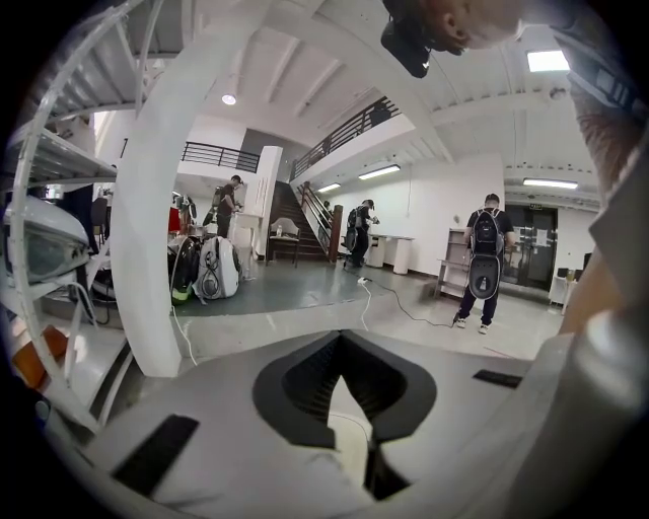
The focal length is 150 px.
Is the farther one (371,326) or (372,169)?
(372,169)

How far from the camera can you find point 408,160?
9.087ft

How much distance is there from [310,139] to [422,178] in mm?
4835

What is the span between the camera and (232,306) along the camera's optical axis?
830 millimetres

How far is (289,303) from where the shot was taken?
1.035 m

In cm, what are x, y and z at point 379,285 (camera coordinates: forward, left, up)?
(181.9, -61.1, -34.7)

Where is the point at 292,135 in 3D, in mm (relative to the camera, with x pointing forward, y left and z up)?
(4822, 1429, 4646)

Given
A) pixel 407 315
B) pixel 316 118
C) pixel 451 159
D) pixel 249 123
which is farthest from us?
pixel 316 118

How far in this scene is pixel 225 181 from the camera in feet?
14.442

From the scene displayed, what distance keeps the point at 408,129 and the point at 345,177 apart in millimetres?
2532

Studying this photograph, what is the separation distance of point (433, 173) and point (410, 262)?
185.2cm

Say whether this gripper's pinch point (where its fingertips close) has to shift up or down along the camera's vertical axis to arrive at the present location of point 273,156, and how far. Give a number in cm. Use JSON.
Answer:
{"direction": "up", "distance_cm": 180.8}

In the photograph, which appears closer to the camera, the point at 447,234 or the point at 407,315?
the point at 407,315

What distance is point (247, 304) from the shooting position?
0.899 metres

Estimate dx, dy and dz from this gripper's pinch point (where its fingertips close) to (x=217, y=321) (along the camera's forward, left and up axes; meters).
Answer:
(0.598, 0.640, -0.310)

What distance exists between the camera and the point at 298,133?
489.6cm

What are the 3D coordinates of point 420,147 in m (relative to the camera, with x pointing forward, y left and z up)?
(2.228, -1.667, 2.038)

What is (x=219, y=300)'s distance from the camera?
2.781 ft

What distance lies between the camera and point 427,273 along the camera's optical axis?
2613 mm

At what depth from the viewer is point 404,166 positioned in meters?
2.974

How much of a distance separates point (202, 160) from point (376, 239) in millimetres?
6051

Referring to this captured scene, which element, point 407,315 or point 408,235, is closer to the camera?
point 407,315

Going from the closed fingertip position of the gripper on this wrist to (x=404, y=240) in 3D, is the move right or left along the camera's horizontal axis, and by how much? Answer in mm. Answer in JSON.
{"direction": "right", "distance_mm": 1391}

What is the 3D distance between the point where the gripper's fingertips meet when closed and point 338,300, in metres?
1.144

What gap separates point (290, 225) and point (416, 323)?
2191mm

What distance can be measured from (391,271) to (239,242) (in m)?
3.280

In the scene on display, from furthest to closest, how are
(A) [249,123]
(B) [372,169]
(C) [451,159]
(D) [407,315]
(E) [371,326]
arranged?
(A) [249,123] > (B) [372,169] > (C) [451,159] > (D) [407,315] > (E) [371,326]
